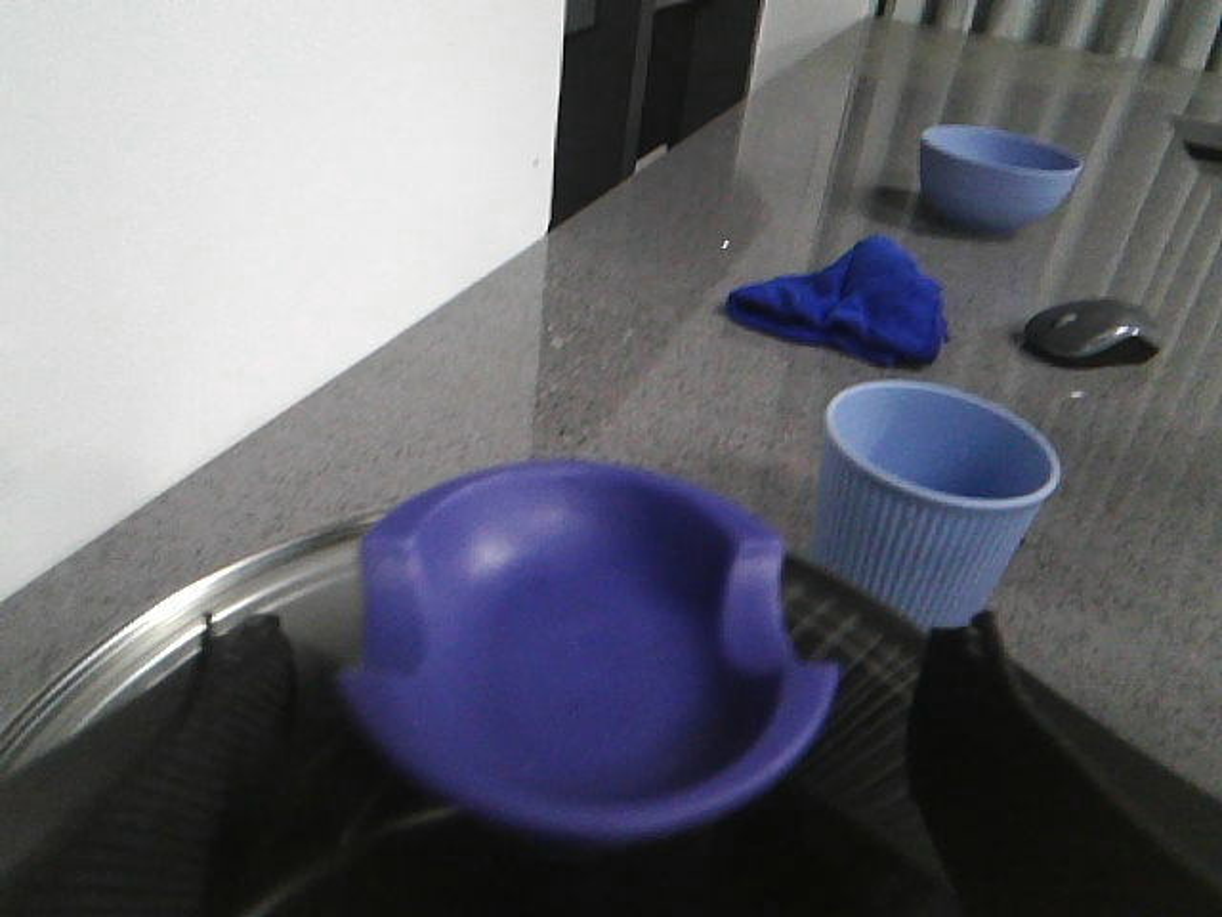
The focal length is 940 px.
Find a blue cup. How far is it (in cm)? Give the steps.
Location: (930, 545)
Edges: (827, 437), (1016, 549)
Span in the image = sqrt((1016 - 827)**2 + (549 - 437)**2) = 220 px
Actual span ~ 7.4 cm
Distance = focal length * actual span / span in the image = 940 * 7.4 / 220 = 31.6 cm
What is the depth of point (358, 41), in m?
0.461
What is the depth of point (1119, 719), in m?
0.381
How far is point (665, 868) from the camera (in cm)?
14.9
